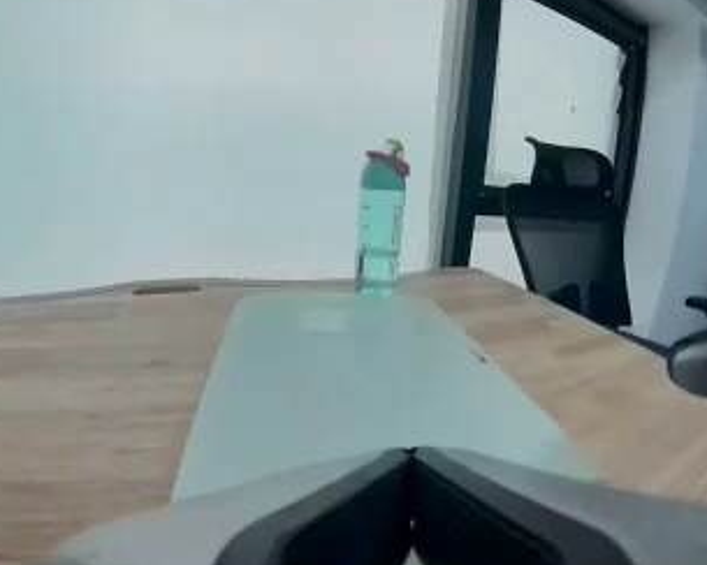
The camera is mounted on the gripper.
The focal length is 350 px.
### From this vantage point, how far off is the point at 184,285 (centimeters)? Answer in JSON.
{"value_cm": 65.3}

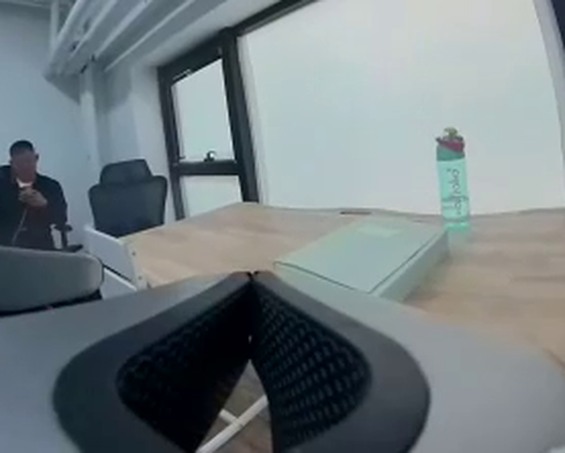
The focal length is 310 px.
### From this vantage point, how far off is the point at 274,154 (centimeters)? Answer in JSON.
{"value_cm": 180.6}

